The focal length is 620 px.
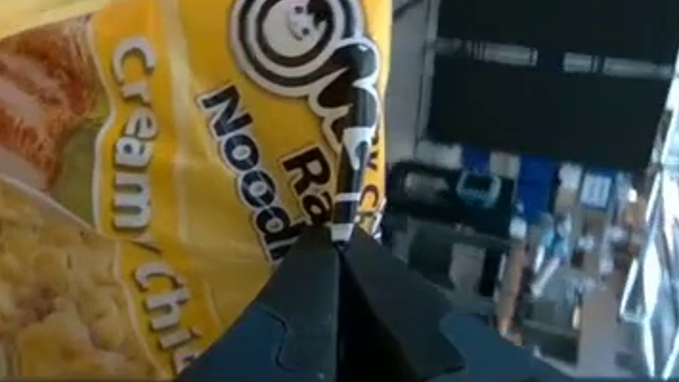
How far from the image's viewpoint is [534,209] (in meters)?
3.94

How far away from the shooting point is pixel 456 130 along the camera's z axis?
4.06 m

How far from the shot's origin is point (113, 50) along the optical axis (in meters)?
0.11

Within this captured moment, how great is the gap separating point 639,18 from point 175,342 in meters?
3.80

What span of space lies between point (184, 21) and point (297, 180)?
0.114ft

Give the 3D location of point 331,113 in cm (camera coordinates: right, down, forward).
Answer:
(-0.2, -1.3, 10.6)

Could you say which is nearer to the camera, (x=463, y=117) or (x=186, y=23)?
(x=186, y=23)

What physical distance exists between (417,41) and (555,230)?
1482 millimetres

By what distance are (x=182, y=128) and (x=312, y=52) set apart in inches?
1.09

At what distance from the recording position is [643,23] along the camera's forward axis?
11.236ft

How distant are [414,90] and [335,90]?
3.91 meters

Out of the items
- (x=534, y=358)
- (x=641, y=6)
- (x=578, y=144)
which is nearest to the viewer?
(x=534, y=358)

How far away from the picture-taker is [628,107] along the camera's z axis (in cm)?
364.6

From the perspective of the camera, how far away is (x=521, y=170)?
3.99 meters

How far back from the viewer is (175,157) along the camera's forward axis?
0.11m

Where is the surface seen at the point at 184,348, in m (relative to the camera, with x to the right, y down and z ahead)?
(-0.030, 0.030, 0.120)

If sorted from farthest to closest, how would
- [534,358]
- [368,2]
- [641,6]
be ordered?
[641,6], [368,2], [534,358]

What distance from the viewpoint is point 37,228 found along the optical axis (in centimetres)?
11.9

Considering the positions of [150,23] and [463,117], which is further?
[463,117]

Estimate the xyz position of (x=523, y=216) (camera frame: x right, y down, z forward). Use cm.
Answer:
(107.0, 14.3, 381.2)

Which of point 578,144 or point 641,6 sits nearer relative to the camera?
point 641,6

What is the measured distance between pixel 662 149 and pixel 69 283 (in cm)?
415.1

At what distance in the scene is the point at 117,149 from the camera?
0.11 meters
